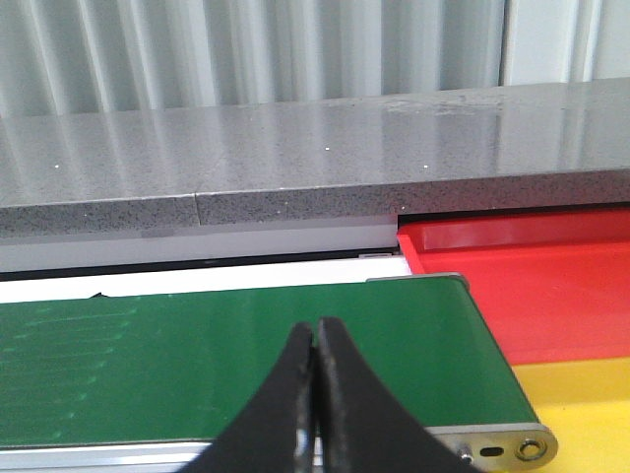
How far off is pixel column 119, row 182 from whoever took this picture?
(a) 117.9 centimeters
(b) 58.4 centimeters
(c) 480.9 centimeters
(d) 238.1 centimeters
b
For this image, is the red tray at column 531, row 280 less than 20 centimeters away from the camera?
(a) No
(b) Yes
a
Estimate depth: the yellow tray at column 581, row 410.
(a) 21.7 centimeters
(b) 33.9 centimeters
b
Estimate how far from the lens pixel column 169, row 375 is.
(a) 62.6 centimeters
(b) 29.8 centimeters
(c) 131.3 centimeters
b
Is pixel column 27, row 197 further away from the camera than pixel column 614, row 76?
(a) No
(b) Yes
a
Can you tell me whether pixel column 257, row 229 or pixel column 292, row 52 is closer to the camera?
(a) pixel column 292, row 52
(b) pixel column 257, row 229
b
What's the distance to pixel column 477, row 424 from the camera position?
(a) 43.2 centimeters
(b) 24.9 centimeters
b
